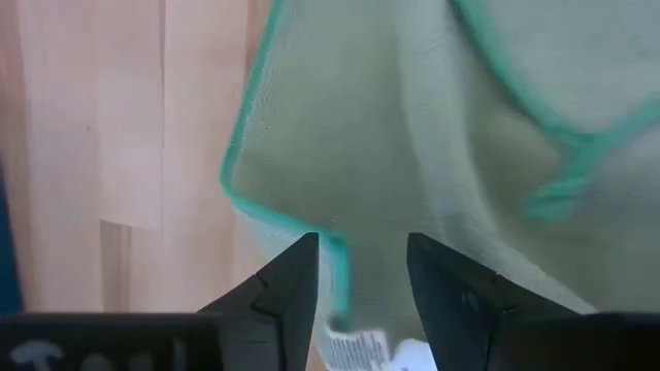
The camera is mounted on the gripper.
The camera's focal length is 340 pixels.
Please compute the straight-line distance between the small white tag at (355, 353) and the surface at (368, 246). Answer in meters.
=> It comes to 0.057 meters.
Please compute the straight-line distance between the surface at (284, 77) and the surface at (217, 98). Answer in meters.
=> It comes to 0.036 meters.
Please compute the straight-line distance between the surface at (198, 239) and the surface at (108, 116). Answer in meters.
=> It comes to 0.082 meters.
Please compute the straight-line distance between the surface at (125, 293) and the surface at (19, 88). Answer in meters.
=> It comes to 0.132 meters.
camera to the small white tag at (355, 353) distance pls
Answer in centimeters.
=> Its depth is about 16.7 centimeters.
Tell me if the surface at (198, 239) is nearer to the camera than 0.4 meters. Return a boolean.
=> True
